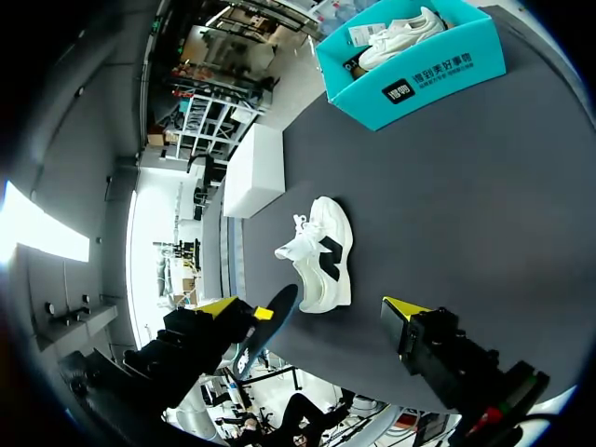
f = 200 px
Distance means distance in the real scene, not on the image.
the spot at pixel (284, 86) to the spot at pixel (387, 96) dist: 323 cm
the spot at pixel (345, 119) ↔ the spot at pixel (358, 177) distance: 20 cm
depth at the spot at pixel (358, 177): 47 cm
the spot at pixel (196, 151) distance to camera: 421 cm
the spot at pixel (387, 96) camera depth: 31 cm
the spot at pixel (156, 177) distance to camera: 363 cm
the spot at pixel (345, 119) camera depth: 51 cm
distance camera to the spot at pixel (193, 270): 382 cm
